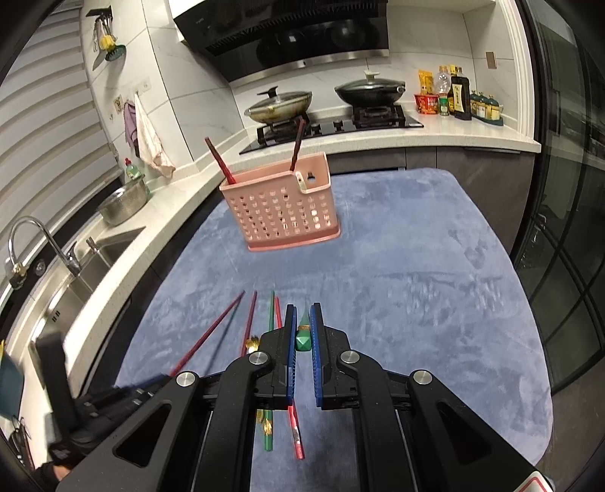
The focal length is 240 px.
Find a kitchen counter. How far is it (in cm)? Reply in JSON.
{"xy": [454, 131], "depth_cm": 63.7}
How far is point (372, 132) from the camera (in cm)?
74.2
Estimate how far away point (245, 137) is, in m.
1.25
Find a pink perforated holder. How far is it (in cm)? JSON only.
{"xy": [280, 204], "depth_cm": 38.6}
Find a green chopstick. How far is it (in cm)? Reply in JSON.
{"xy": [303, 335], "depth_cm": 10.8}
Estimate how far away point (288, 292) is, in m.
0.36
